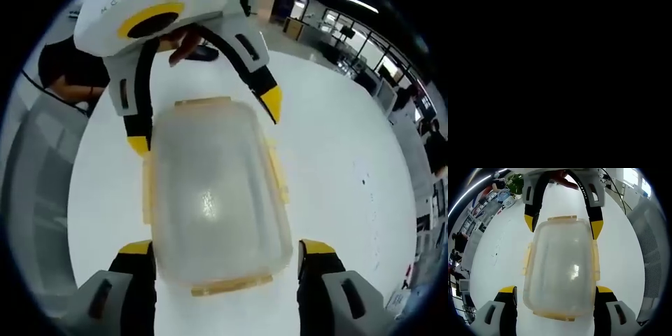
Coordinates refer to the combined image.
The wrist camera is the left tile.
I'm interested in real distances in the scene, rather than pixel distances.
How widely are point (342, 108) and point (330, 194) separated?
0.950 ft

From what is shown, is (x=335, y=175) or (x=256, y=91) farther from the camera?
(x=335, y=175)

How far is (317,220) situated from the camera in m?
0.179

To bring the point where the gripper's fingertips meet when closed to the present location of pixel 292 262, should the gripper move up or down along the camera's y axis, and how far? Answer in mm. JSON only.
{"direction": "down", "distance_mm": 65}

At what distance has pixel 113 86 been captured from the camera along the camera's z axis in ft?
0.258

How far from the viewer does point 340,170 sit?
215mm

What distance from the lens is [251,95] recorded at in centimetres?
25.8

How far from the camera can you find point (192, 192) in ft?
0.496

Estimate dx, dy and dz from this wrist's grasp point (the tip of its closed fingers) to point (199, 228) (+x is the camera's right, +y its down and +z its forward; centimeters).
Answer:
(-3.8, 0.2, 1.3)

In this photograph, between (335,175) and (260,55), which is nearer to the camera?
(260,55)

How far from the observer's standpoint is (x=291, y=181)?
0.650 ft

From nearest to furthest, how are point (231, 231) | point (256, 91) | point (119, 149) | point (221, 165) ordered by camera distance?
1. point (256, 91)
2. point (231, 231)
3. point (221, 165)
4. point (119, 149)

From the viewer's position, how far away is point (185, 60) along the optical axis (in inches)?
12.07

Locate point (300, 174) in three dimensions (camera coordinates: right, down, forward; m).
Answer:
(0.112, 0.003, 0.204)

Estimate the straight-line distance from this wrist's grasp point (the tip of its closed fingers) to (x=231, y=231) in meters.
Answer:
0.017

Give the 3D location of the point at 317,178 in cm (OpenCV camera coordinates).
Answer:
(14.5, 1.1, 20.4)

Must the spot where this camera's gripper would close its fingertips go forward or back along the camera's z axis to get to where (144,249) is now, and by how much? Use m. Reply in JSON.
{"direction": "back", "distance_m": 0.049}

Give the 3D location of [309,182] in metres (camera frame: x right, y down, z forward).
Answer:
(0.126, 0.016, 0.200)

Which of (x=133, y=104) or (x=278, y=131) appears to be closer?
(x=133, y=104)

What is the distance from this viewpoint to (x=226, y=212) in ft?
0.489

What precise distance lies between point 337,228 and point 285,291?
125 millimetres

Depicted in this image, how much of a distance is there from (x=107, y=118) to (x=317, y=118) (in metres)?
0.440

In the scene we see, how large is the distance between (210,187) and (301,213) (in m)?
0.131

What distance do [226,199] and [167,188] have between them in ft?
0.208

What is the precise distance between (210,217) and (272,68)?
40.0 cm

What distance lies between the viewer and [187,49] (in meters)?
0.109

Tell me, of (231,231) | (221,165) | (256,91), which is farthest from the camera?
(221,165)
